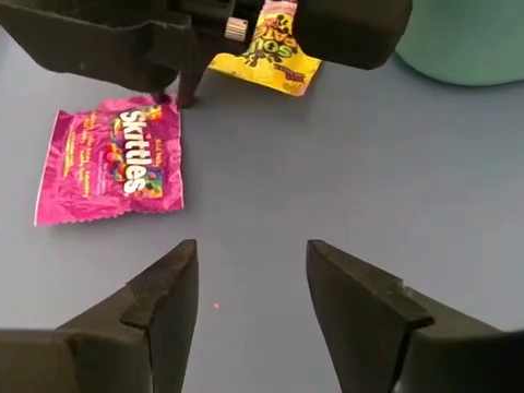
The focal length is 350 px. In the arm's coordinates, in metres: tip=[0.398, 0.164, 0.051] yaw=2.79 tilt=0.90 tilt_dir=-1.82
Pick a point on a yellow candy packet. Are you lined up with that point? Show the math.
Yellow candy packet: pixel (275, 64)
Where the gripper would land if lowered vertically: (263, 305)
Error right in the picture ≈ 0.016 m
Error up in the picture ≈ 0.130 m
Picture right, in the arm's axes = (cos(yaw), sin(yaw)) = (cos(2.79), sin(2.79)) = (-0.939, 0.344)
Picture up, in the arm's axes = (-sin(yaw), cos(yaw)) = (-0.344, -0.939)
Move = error right × picture right + error up × picture up = 0.016 × (-0.939, 0.344) + 0.130 × (-0.344, -0.939) = (-0.060, -0.117) m
New position = tip + move = (0.398, 0.164) + (-0.060, -0.117) = (0.338, 0.047) m
Length of the move = √((-0.060)² + (-0.117)²) = 0.131 m
Lined up (within 0.02 m)? 0.131 ≥ 0.02, so no
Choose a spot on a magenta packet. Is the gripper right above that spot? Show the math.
Magenta packet: pixel (112, 167)
Where the gripper would land if lowered vertically: (263, 305)
Error right in the picture ≈ -0.076 m
Error up in the picture ≈ 0.074 m
Picture right, in the arm's axes = (cos(yaw), sin(yaw)) = (cos(2.79), sin(2.79)) = (-0.939, 0.344)
Picture up, in the arm's axes = (-sin(yaw), cos(yaw)) = (-0.344, -0.939)
Move = error right × picture right + error up × picture up = -0.076 × (-0.939, 0.344) + 0.074 × (-0.344, -0.939) = (0.046, -0.096) m
New position = tip + move = (0.398, 0.164) + (0.046, -0.096) = (0.444, 0.068) m
Length of the move = √(0.046² + (-0.096)²) = 0.106 m
Lined up (within 0.02 m)? 0.106 ≥ 0.02, so no
